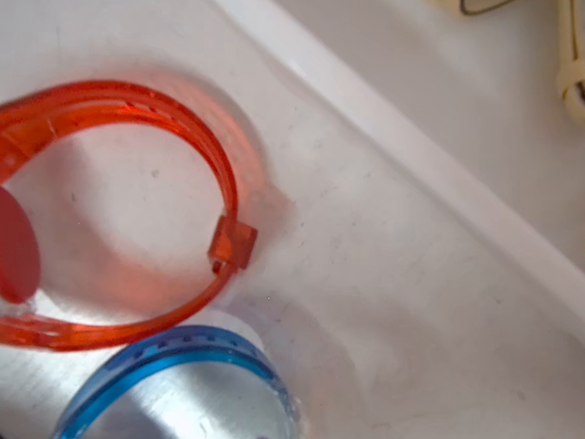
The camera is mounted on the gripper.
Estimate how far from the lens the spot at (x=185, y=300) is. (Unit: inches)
5.2 in

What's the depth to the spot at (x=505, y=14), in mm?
134 mm

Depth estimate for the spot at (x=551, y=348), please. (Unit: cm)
13.2 cm

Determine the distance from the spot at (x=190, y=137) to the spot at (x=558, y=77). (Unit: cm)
10.5 cm

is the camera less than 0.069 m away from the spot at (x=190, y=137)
nope

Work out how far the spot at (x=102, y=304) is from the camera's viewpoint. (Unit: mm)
133 mm

